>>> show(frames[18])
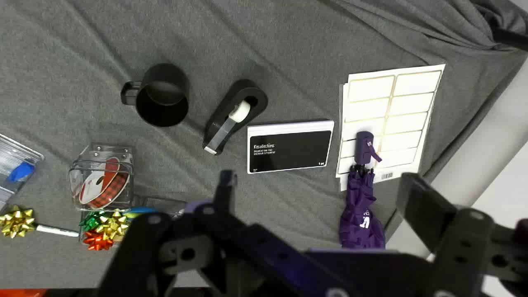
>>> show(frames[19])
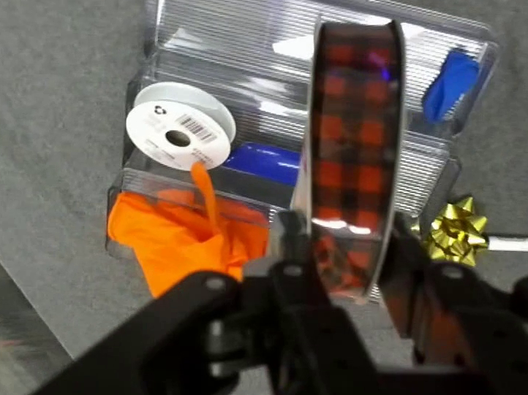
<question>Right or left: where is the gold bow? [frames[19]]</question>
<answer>Right.</answer>
